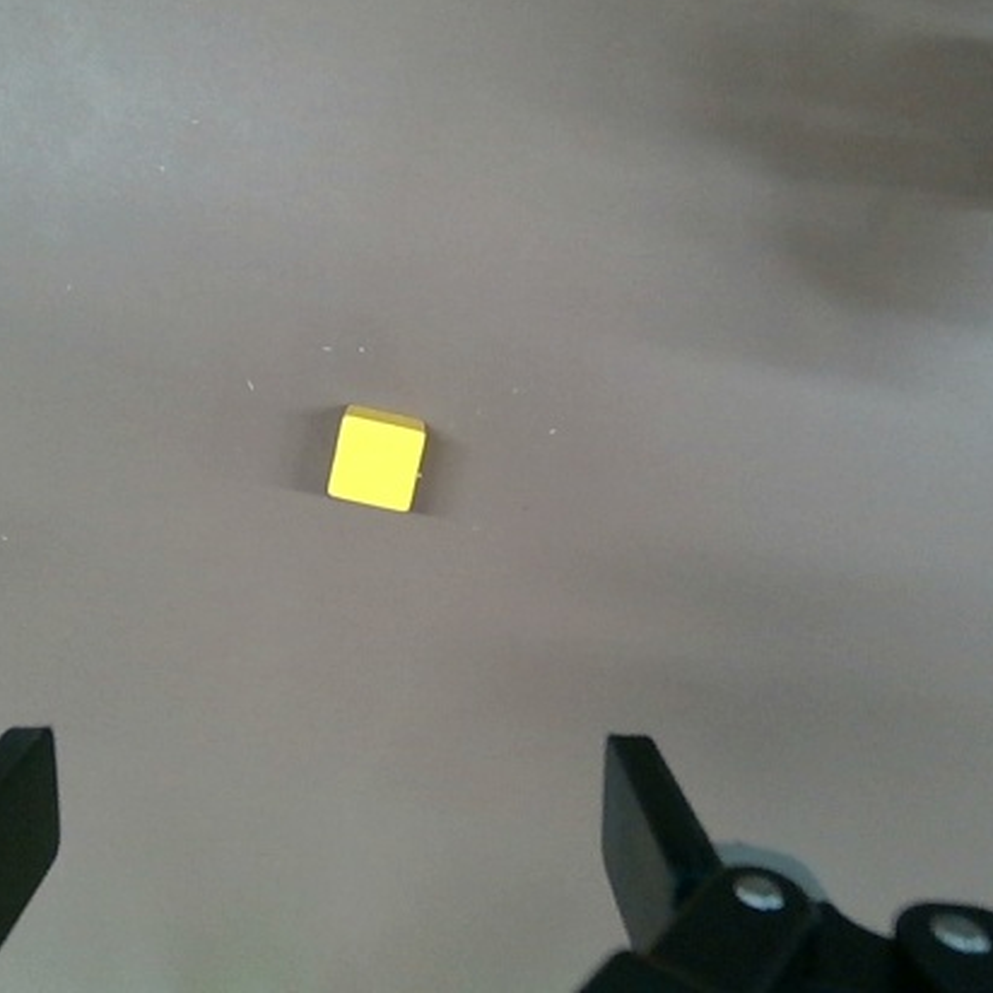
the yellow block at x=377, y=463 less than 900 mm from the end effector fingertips yes
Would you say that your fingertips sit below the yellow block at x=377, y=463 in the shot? yes
